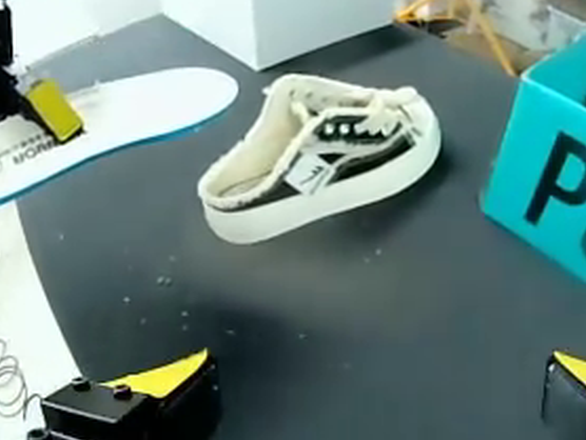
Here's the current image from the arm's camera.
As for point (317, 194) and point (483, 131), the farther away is point (483, 131).
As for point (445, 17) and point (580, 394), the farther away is point (445, 17).
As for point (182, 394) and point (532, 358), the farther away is point (532, 358).
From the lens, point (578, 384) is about 3.1 in away.
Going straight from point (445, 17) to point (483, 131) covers 81.3 in.
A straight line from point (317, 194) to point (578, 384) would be 13.0 in long.
